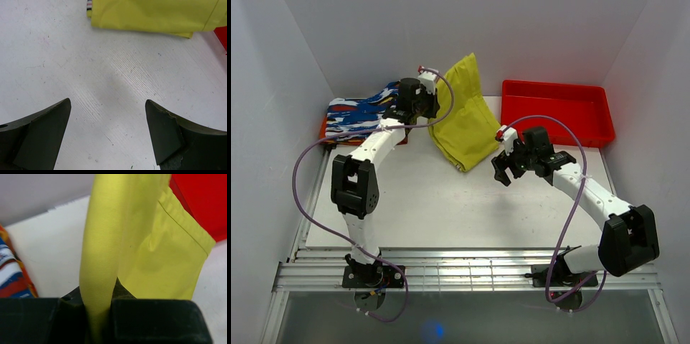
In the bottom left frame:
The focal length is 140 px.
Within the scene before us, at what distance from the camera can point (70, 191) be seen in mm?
371

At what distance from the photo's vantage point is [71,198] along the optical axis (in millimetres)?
387

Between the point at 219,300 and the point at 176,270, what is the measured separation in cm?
16.0

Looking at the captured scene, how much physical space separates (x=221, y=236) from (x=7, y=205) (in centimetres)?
52.6

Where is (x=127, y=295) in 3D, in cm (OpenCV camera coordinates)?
(1.0, 2.1, 8.4)

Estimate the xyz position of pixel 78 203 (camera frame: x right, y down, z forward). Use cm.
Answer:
(-8.7, -15.5, 38.0)

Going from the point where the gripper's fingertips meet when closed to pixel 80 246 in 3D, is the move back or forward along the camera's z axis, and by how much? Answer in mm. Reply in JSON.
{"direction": "forward", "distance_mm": 202}

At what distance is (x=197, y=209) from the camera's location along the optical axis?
1.299 ft

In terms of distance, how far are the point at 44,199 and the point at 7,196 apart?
0.079 meters

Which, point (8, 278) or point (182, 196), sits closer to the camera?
point (8, 278)

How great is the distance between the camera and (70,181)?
13.46 inches

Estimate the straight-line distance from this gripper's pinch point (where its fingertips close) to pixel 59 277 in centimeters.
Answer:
21.5

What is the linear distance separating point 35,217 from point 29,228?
0.108 ft

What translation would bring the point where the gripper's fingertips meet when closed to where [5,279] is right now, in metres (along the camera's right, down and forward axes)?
(-0.184, 0.018, 0.098)

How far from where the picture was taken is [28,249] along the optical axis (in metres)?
0.342

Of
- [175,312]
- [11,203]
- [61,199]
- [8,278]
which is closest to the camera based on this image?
[175,312]

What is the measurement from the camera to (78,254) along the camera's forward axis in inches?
13.62

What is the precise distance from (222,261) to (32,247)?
0.490 metres

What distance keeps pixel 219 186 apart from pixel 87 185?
39.8cm

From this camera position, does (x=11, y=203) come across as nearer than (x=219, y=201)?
Yes

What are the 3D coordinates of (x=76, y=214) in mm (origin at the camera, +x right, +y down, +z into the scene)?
(-92, -124, 372)

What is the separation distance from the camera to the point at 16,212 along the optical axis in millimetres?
349

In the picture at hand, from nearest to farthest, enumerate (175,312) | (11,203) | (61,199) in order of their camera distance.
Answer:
(175,312) < (11,203) < (61,199)

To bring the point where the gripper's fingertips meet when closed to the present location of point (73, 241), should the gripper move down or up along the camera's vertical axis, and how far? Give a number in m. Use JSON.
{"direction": "up", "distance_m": 0.066}

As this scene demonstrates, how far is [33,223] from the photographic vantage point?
35.8cm

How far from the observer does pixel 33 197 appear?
0.333 m
